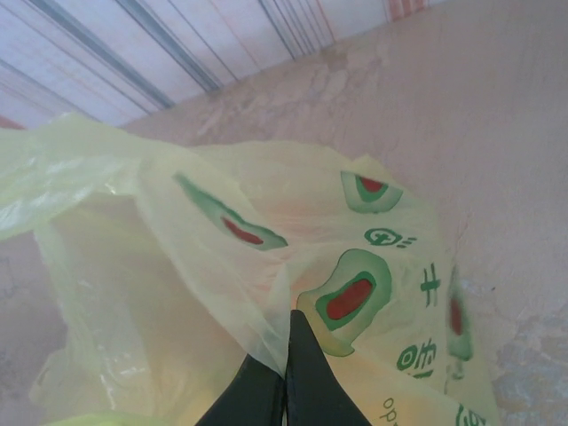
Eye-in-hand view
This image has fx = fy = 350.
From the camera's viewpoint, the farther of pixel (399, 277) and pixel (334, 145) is pixel (334, 145).
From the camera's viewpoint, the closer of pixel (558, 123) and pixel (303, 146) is pixel (558, 123).
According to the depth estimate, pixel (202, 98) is 50.1 centimeters from the camera.
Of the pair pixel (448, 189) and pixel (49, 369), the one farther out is pixel (49, 369).
